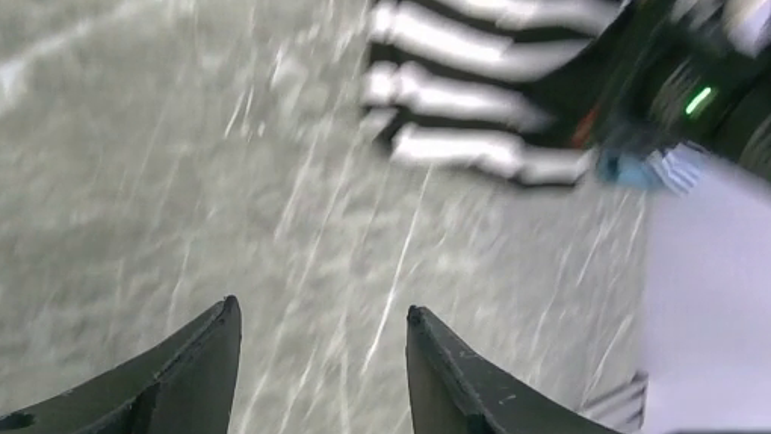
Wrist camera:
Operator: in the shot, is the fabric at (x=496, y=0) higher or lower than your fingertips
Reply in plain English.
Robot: The fabric at (x=496, y=0) is higher in the shot.
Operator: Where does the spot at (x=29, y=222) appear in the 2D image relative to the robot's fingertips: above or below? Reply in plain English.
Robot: The spot at (x=29, y=222) appears above the robot's fingertips in the 2D image.
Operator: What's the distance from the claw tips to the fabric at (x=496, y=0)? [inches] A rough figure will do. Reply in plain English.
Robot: Distance from the fingertips to the fabric at (x=496, y=0): 14 inches.
